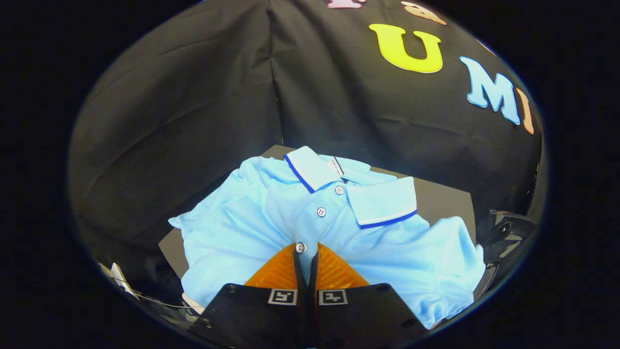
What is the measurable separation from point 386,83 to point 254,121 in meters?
0.621

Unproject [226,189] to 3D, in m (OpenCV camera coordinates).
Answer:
(-0.127, 0.026, 0.228)

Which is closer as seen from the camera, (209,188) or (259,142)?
(209,188)

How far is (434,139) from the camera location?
559 millimetres

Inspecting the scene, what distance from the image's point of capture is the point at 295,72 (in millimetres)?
632

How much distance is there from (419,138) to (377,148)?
21.5 cm

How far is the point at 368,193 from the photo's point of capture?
0.173 metres

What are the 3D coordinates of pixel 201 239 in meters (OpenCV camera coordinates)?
(-0.126, 0.085, 0.148)

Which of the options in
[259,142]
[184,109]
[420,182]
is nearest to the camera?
[420,182]

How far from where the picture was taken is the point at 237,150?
2.294ft

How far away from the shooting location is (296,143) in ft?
2.944

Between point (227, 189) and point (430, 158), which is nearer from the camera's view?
point (227, 189)

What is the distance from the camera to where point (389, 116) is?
0.624m

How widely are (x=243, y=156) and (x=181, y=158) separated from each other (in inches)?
11.84

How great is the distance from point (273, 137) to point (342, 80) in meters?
0.472

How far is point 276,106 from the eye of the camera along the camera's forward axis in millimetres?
759

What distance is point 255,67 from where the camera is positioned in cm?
56.9
